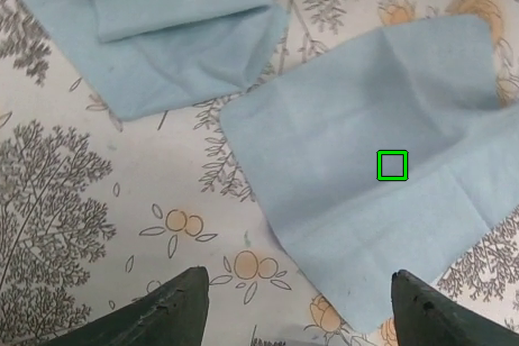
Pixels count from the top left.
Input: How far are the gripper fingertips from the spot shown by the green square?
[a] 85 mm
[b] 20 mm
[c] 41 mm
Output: a
